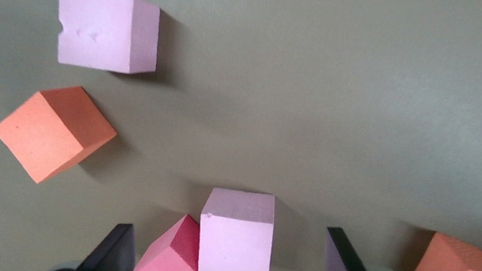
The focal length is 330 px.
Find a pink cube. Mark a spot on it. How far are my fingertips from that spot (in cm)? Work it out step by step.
Where the fingertips would meet: at (230, 243), depth ~ 16.4 cm
Pink cube: at (110, 29), depth ~ 25.7 cm
Forward = object depth - fingertip depth = 25.7 - 16.4 = 9.3 cm
Right of the fingertips ~ -10.1 cm
Down from the fingertips ~ -13.5 cm
Straight-line distance = sqrt(forward**2 + right**2 + down**2) = sqrt(9.3**2 + (-10.1)**2 + (-13.5)**2) = 19.3 cm
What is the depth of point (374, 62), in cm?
29.7
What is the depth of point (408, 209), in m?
0.319
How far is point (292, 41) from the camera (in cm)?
30.1
